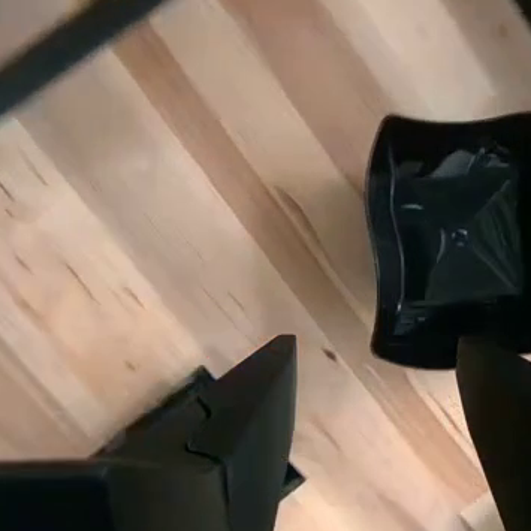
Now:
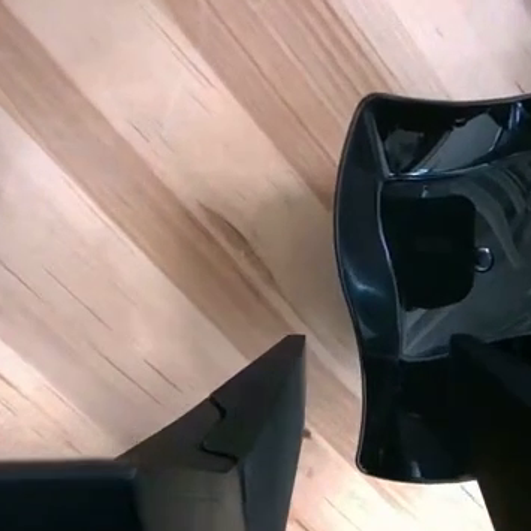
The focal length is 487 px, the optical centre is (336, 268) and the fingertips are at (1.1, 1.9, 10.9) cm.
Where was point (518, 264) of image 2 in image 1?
[486, 243]
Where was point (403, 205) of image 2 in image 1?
[408, 197]
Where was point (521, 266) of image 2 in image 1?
[488, 245]
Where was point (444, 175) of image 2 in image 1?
[437, 179]
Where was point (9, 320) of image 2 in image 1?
[148, 258]
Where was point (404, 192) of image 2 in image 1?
[409, 188]
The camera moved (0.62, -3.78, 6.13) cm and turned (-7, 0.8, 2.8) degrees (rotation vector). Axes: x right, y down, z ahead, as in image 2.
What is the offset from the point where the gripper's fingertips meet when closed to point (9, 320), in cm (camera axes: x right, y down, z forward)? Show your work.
In image 1: (148, 258)
Lens distortion: small
Without the rotation = (148, 258) rotated by (7, -0.8, -2.8) degrees = (137, 207)
Disparity in x = 137 - 9 = 128 px
Pixels from centre = 137 - 336 = -199 px
Depth = (focal length · move right - pixels from centre · move ahead) / disparity = (487 · 0.62 - (-199) · 6.13) / 128 = (301.94 - (-1219.87)) / 128 = 1521.81 / 128 = 11.9 cm
Right of the camera = (x - centre x) · depth / focal length = (9 - 336) · 11.9 / 487 = -8.0 cm
Down from the camera = (y - centre y) · depth / focal length = (320 - 268) · 11.9 / 487 = 1.3 cm
Offset = (right, down, depth) - fingertips = (-8.0, 1.3, 11.9) - (1.1, 1.9, 10.9) = (-9.1, -0.6, 1.0) cm
Is that point where the fingertips would close? no
